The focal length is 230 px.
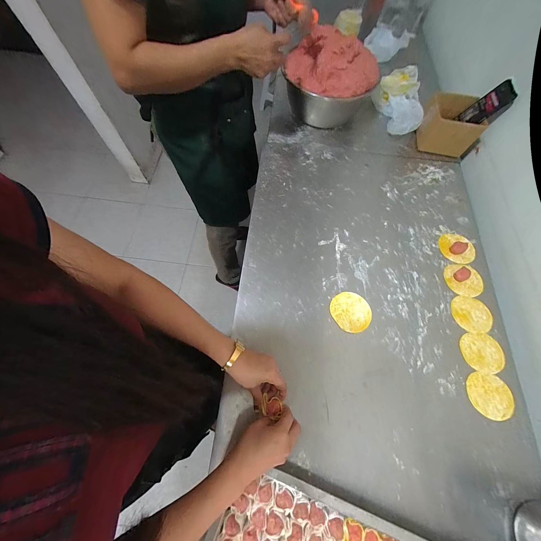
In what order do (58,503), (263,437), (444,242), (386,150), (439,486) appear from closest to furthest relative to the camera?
(58,503), (263,437), (439,486), (444,242), (386,150)

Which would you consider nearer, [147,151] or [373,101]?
[373,101]

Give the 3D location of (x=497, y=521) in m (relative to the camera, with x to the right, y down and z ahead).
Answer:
(0.389, 0.430, 0.396)

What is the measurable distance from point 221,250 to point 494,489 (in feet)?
3.235

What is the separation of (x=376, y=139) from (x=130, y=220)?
1415mm

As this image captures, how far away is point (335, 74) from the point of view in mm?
577

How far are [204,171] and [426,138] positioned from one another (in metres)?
0.678

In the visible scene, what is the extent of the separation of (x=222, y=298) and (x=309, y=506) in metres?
0.975

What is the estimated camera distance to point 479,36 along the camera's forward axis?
0.685 m

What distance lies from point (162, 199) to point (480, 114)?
5.525 feet

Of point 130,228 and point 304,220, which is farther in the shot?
point 130,228

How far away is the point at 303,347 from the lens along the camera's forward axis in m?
0.490

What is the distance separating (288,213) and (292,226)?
41 millimetres

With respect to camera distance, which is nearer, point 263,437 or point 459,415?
point 263,437

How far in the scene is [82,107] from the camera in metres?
1.269

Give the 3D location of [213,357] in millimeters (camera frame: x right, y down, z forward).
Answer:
(-97, 147, 390)

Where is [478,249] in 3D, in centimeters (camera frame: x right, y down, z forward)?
(53.3, -5.5, 59.4)

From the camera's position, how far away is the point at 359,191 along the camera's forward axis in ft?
2.112

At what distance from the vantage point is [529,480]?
422mm

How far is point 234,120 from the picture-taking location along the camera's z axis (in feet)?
2.152

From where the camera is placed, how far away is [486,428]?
0.443 meters

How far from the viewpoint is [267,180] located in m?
0.646

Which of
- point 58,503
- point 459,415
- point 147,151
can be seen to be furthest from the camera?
point 147,151
